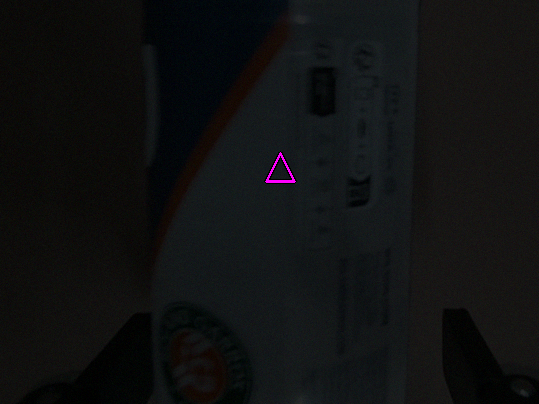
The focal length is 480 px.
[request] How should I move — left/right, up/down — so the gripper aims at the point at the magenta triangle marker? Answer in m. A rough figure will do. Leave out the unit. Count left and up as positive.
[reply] (0.00, 0.06)
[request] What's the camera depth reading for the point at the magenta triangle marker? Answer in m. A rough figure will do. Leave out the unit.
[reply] 0.10
